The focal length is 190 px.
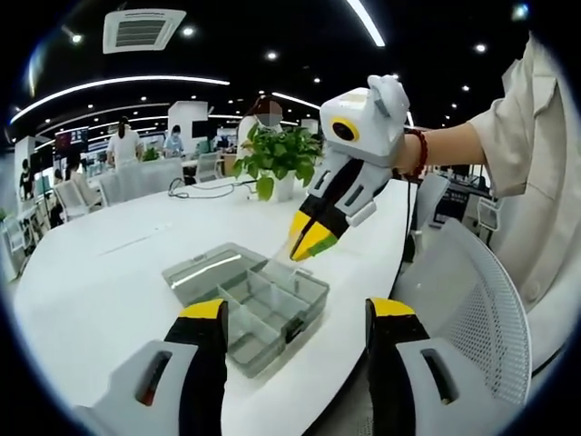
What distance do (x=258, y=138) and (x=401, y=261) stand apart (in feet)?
2.211

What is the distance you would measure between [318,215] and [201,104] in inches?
245.75

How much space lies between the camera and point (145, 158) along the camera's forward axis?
2.326m

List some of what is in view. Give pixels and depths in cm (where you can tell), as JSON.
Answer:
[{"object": "mesh chair", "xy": [472, 301]}, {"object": "divider", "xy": [282, 259], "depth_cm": 19.7}, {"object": "box", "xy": [246, 294], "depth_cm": 28.0}]

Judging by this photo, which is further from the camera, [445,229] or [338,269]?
[338,269]

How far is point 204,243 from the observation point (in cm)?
43.3

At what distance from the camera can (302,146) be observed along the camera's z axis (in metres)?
0.696

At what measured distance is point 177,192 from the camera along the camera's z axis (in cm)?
90.2

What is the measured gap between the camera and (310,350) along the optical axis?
0.196 m

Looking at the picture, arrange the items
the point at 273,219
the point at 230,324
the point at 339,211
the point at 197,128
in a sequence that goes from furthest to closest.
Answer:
the point at 197,128 > the point at 273,219 > the point at 230,324 > the point at 339,211

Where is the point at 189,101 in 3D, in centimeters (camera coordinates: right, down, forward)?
(-315.5, -345.1, 429.8)

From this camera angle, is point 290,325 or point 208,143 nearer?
point 290,325

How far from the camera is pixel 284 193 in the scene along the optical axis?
0.774 m

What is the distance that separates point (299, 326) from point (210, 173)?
3.289 m

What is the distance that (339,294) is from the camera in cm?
29.6

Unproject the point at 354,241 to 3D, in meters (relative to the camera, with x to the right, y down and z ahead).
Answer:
(0.153, 0.062, 0.476)

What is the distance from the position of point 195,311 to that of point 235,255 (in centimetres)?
26.5

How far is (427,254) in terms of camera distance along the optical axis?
0.269m
